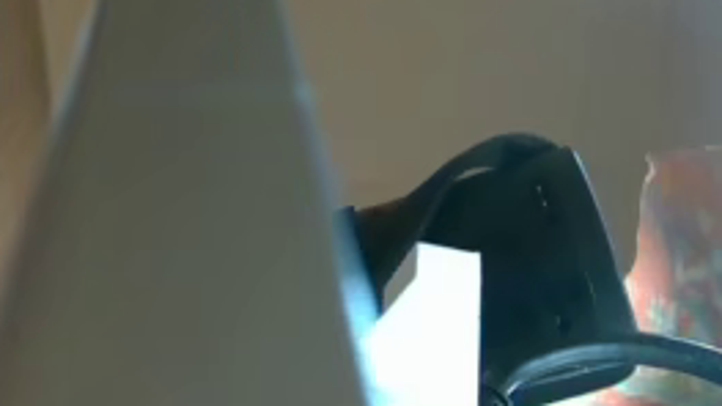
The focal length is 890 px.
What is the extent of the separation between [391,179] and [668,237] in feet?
6.496

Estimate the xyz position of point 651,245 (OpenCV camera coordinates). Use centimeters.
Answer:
(82.2, 12.5, 276.3)

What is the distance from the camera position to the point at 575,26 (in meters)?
0.958

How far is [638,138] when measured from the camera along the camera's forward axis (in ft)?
3.350

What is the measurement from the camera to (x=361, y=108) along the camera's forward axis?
36.95 inches

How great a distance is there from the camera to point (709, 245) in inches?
110.41

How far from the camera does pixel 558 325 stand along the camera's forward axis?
21.4cm

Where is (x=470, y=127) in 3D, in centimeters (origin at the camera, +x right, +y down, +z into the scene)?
(11.0, -7.9, 97.3)

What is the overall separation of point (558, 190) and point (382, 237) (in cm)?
4.3

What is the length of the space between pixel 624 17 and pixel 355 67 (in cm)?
27.9

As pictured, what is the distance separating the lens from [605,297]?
21.3 centimetres

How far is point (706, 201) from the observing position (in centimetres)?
275.5

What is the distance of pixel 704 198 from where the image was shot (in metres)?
2.750

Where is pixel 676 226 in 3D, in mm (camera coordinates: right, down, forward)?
(888, 69, 2761)

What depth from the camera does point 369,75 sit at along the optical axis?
927 millimetres

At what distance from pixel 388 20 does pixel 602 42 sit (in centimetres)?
22.6

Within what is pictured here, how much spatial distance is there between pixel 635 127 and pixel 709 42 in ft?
0.361
